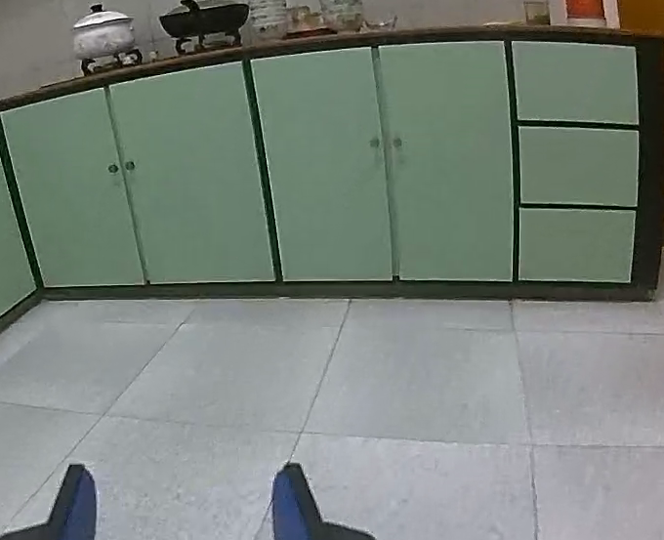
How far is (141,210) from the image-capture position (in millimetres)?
1883

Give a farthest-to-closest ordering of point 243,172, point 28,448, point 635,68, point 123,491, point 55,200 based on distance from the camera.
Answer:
point 55,200, point 243,172, point 635,68, point 28,448, point 123,491

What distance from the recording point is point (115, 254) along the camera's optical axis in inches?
77.28

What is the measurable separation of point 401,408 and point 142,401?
632 millimetres

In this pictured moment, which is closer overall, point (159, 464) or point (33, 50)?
point (159, 464)

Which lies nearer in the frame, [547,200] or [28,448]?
[28,448]

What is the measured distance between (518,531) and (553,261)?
95.1 cm

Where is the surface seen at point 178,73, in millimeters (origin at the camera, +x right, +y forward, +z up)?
(-433, 1683, 595)

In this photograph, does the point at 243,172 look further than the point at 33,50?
No

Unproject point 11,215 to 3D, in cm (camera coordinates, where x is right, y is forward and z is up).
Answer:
(-112.8, 191.3, 21.9)

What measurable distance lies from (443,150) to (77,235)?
1.263 meters

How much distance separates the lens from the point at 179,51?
6.336ft

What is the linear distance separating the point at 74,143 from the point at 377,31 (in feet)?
3.399

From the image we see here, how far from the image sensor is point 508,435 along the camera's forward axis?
118.9 centimetres

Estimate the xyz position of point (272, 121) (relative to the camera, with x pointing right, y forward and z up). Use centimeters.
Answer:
(-15.8, 169.9, 43.1)

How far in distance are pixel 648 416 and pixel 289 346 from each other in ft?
3.127

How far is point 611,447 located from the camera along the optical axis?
1.113 metres

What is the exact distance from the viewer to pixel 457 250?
5.742ft

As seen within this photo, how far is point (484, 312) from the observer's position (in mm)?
1705

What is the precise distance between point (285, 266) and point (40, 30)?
1518mm

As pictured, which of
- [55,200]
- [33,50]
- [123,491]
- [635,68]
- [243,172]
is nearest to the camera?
[123,491]

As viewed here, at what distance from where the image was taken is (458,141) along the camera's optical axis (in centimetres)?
162.7

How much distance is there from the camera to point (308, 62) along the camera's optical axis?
1.612 metres
